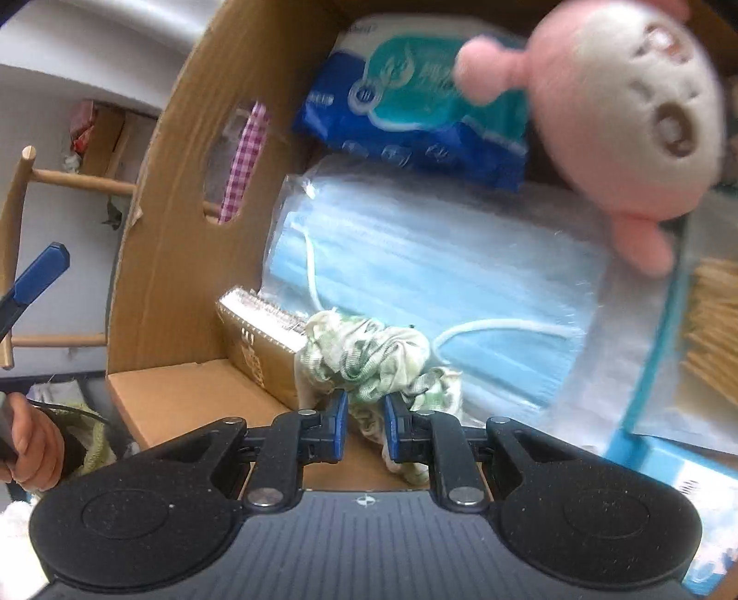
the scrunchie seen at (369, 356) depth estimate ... 4.9 in
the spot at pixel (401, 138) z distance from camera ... 5.9 in
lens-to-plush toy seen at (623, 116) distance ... 2.8 in
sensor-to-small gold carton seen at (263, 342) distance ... 6.8 in
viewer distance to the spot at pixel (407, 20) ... 5.2 in
